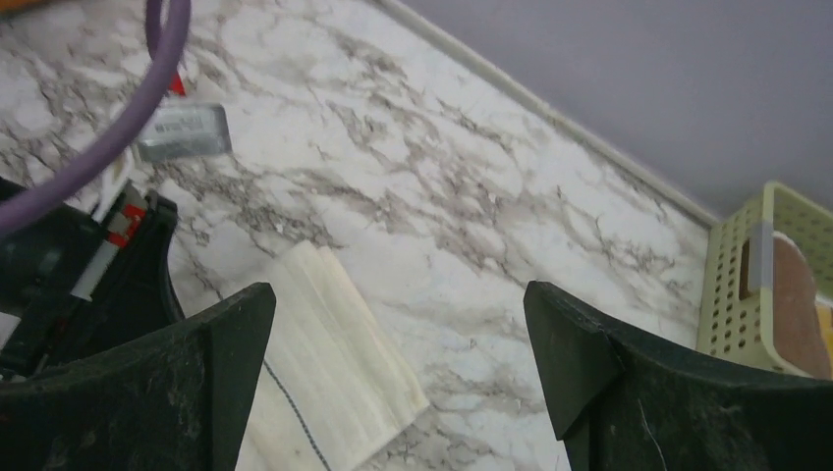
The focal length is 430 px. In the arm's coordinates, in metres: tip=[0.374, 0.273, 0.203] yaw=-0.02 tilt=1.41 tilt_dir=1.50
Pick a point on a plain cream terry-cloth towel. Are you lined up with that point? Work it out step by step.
Plain cream terry-cloth towel: pixel (339, 397)
Where the gripper would land, going straight down: (340, 392)
Offset right in the image ≈ -0.001 m
Offset up in the image ≈ -0.004 m
Image right, in the arm's axes = (cos(yaw), sin(yaw)) = (cos(-0.02), sin(-0.02)) = (1.000, -0.020)
Image up, in the arm's axes = (-sin(yaw), cos(yaw)) = (0.020, 1.000)
Move = offset right × image right + offset up × image up = -0.001 × (1.000, -0.020) + (-0.004) × (0.020, 1.000) = (-0.001, -0.004) m
New position = tip + move = (0.374, 0.273) + (-0.001, -0.004) = (0.373, 0.269) m
Length of the move = √((-0.001)² + (-0.004)²) = 0.004 m
Lined up (within 0.02 m)? 0.004 < 0.02, so yes
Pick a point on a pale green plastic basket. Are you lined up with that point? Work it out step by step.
Pale green plastic basket: pixel (736, 319)
Where the gripper would land, going straight down: (340, 392)
Offset right in the image ≈ 0.335 m
Offset up in the image ≈ 0.062 m
Image right, in the arm's axes = (cos(yaw), sin(yaw)) = (cos(-0.02), sin(-0.02)) = (1.000, -0.020)
Image up, in the arm's axes = (-sin(yaw), cos(yaw)) = (0.020, 1.000)
Move = offset right × image right + offset up × image up = 0.335 × (1.000, -0.020) + 0.062 × (0.020, 1.000) = (0.336, 0.055) m
New position = tip + move = (0.374, 0.273) + (0.336, 0.055) = (0.710, 0.328) m
Length of the move = √(0.336² + 0.055²) = 0.340 m
Lined up (within 0.02 m)? 0.340 ≥ 0.02, so no
